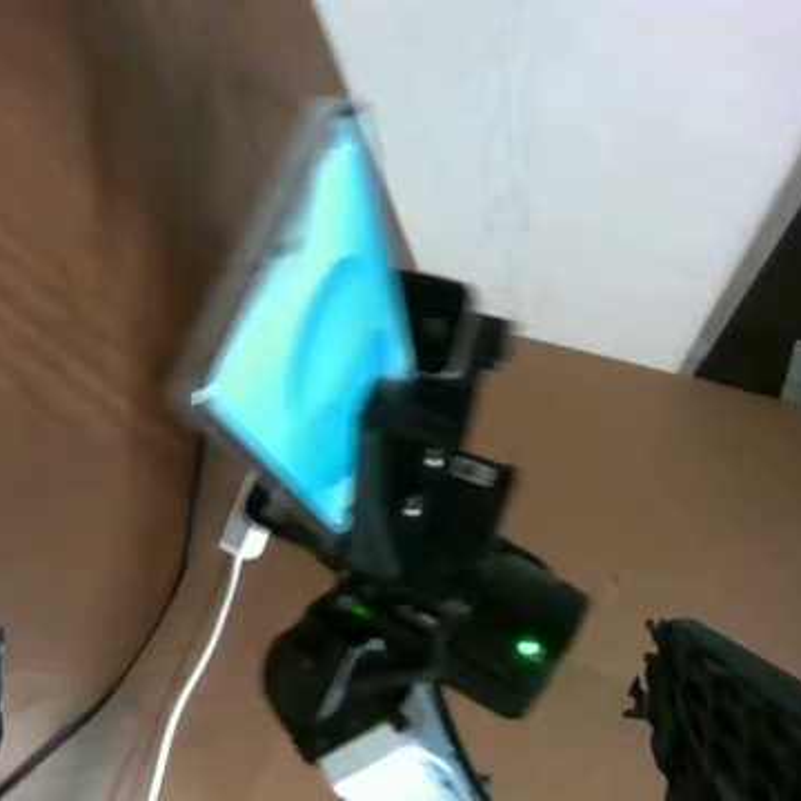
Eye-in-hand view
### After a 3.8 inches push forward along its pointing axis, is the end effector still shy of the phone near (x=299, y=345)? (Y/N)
N

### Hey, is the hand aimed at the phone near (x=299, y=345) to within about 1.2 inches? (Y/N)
Y

